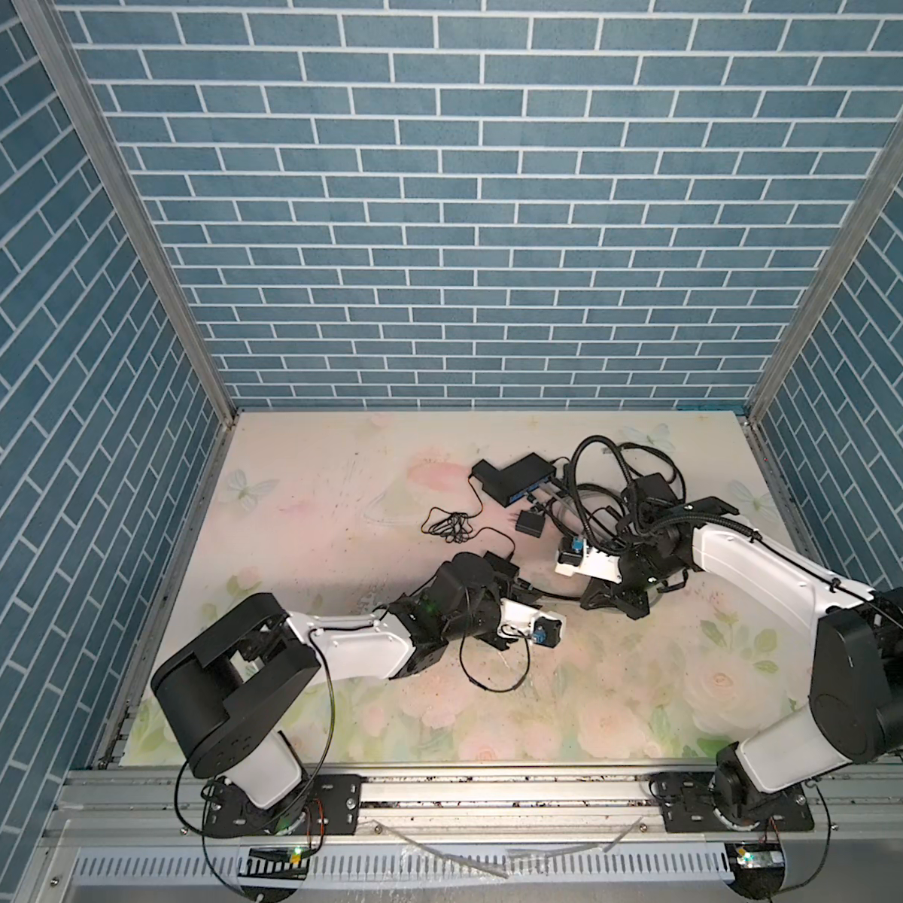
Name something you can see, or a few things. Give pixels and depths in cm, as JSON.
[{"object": "small black power adapter", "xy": [530, 522], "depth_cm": 103.7}, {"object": "aluminium front rail", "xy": [527, 808], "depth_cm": 76.5}]
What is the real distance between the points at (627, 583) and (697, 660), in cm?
24.9
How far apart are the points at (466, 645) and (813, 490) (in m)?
0.743
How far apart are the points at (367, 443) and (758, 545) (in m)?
0.810
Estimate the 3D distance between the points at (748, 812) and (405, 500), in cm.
71.8
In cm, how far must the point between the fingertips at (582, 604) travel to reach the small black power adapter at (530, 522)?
22.2
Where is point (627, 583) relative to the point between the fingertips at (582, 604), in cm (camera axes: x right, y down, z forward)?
4.5, -5.1, -8.6
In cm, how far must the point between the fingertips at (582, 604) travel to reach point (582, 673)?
11.8
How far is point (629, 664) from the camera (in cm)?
88.0
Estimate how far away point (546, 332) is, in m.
1.122
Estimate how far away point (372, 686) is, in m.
0.857
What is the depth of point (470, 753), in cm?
79.9
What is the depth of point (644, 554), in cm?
74.9
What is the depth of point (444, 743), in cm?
80.6
